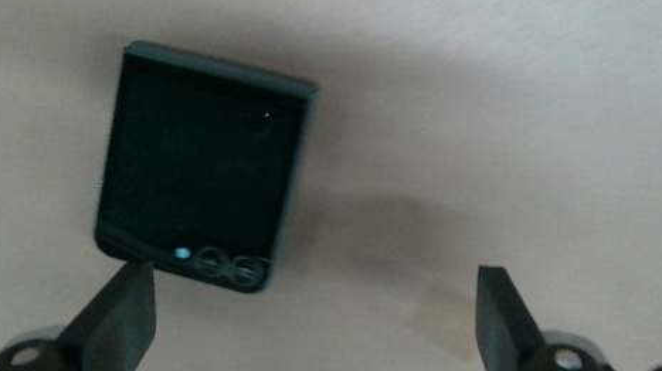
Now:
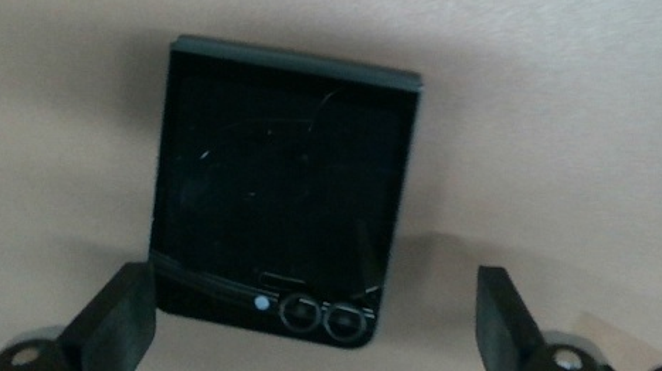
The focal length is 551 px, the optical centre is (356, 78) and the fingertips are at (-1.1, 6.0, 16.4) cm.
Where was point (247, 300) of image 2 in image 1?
[169, 250]
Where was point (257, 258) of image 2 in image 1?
[179, 218]
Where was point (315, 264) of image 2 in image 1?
[224, 225]
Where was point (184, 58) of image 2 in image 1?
[135, 60]
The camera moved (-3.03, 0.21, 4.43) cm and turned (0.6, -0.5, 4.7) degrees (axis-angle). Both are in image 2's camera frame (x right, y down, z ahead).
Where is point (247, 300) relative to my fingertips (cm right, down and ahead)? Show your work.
Same point in image 1: (169, 250)
Lens distortion: small
With the camera's turn undone = (169, 250) rotated by (-0.6, 0.5, -4.7) degrees = (189, 270)
Disparity in x = 189 - 247 = -58 px
Pixels from centre = 189 - 356 = -167 px
Depth = (focal length × move right - pixels from centre × move ahead) / disparity = (551 × (-3.03) - (-167) × 4.43) / (-58) = (-1669.53 - (-739.81)) / (-58) = -929.72 / (-58) = 16.0 cm
Right of the camera = (x - centre x) × depth / focal length = (247 - 356) × 16.0 / 551 = -3.2 cm
Down from the camera = (y - centre y) × depth / focal length = (300 - 78) × 16.0 / 551 = 6.4 cm
Offset = (right, down, depth) - fingertips = (-3.2, 6.4, 16.0) - (-1.1, 6.0, 16.4) = (-2.1, 0.4, -0.4) cm
Between the fingers? maybe
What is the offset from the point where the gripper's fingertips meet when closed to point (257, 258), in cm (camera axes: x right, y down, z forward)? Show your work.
Same point in image 1: (179, 218)
Lens distortion: small
With the camera's turn undone = (179, 218) rotated by (-0.6, 0.5, -4.7) degrees = (196, 238)
Disparity in x = 196 - 257 = -61 px
Pixels from centre = 196 - 356 = -160 px
Depth = (focal length × move right - pixels from centre × move ahead) / disparity = (551 × (-3.03) - (-160) × 4.43) / (-61) = (-1669.53 - (-708.8)) / (-61) = -960.73 / (-61) = 15.7 cm
Right of the camera = (x - centre x) × depth / focal length = (257 - 356) × 15.7 / 551 = -2.8 cm
Down from the camera = (y - centre y) × depth / focal length = (258 - 78) × 15.7 / 551 = 5.1 cm
Offset = (right, down, depth) - fingertips = (-2.8, 5.1, 15.7) - (-1.1, 6.0, 16.4) = (-1.7, -0.9, -0.7) cm
Between the fingers? yes
